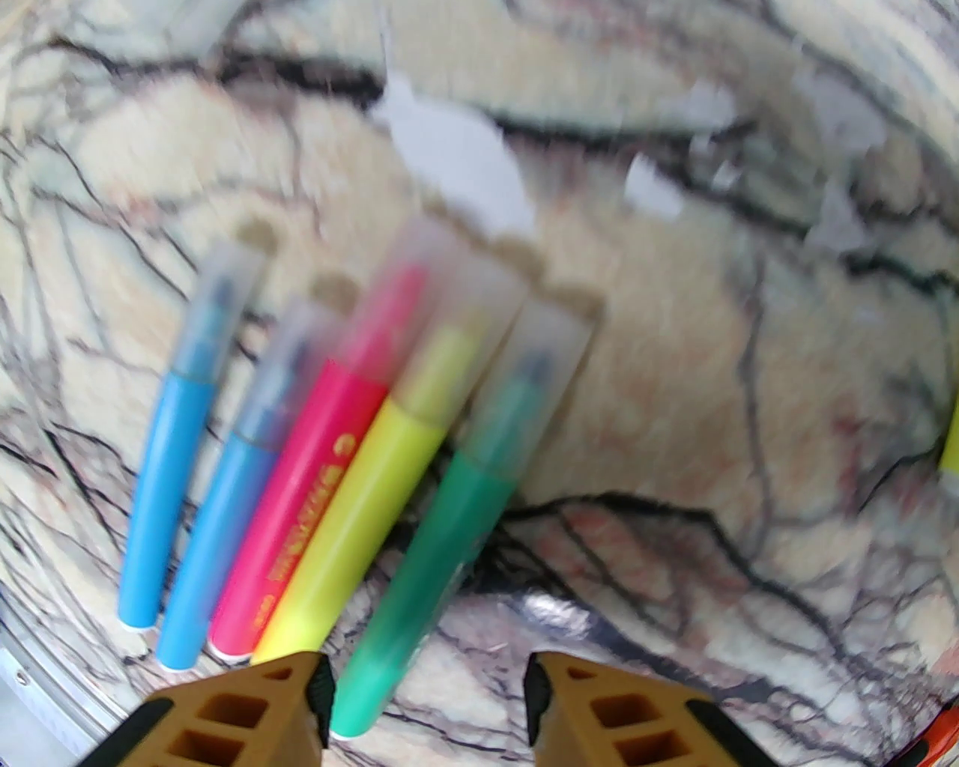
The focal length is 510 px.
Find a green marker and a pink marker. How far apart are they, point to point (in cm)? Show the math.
Green marker: at (521, 395), depth ~ 10.3 cm
Pink marker: at (354, 382), depth ~ 10.6 cm
Offset in the image plane ~ 3.5 cm
Depth offset = 10.6 - 10.3 = 0.3 cm
Straight-line distance = sqrt(offset in the image plane**2 + depth offset**2) = sqrt(3.5**2 + 0.3**2) = 3.5 cm
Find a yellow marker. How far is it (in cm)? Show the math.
Pixel: (474, 315)
Edges: (357, 452), (416, 484)
Size in pixels = sqrt((416 - 357)**2 + (484 - 452)**2) = 67 px
Physical size ~ 1.5 cm
Distance = focal length * physical size / size in pixels = 510 * 1.5 / 67 = 11.4 cm
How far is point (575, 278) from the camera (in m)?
0.10
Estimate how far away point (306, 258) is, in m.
0.12
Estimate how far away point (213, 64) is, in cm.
11.6
